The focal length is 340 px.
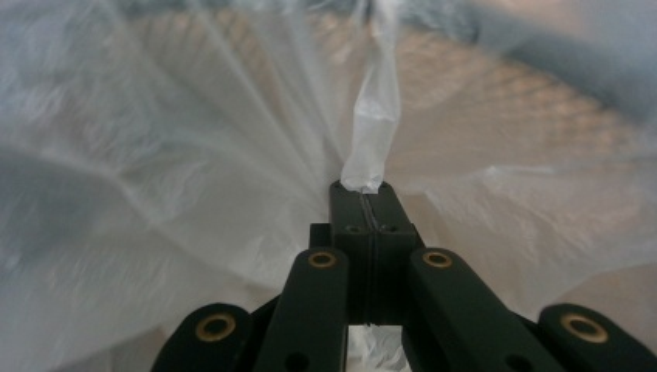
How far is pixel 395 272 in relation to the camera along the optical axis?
8.5 centimetres

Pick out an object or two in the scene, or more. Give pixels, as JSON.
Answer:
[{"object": "bag", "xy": [372, 117]}]

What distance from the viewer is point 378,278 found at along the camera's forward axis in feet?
0.280
